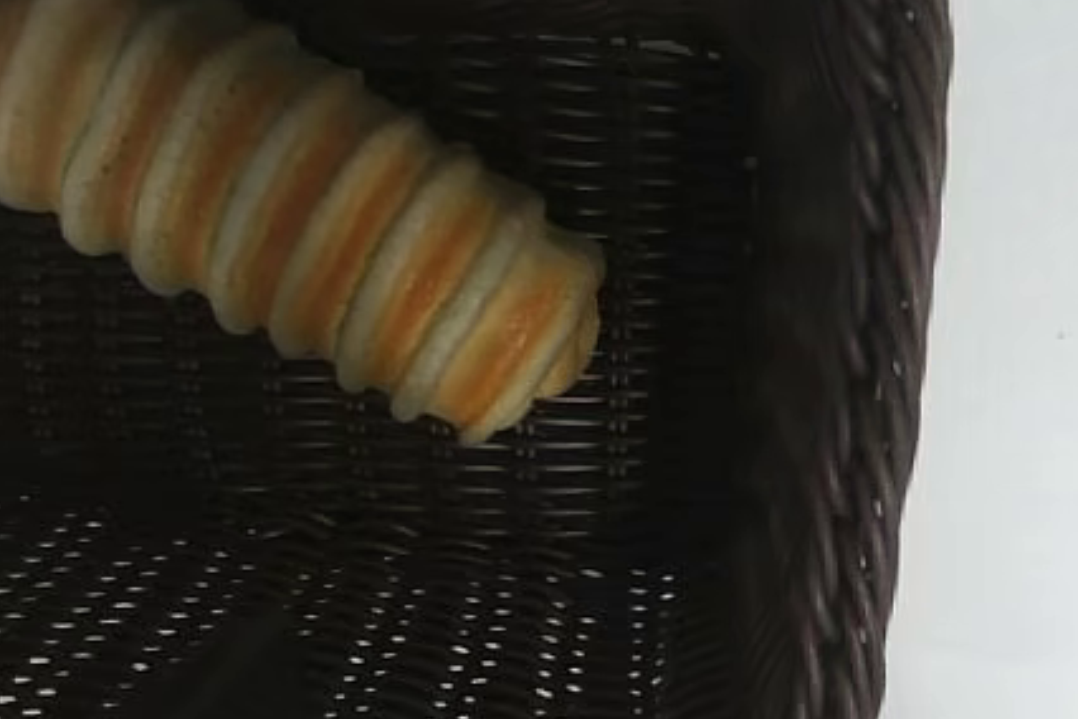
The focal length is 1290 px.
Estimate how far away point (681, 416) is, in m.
0.301
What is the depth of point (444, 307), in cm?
25.7
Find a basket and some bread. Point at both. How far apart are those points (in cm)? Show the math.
Basket: pixel (595, 629), depth ≈ 29.0 cm
Bread: pixel (122, 102), depth ≈ 25.2 cm
Offset across the image ≈ 14.1 cm
Depth offset = 29.0 − 25.2 = 3.8 cm
Straight-line distance = √(offset across the image² + depth offset²) = √(14.1² + 3.8²) = 14.6 cm
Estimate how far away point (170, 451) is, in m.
0.312
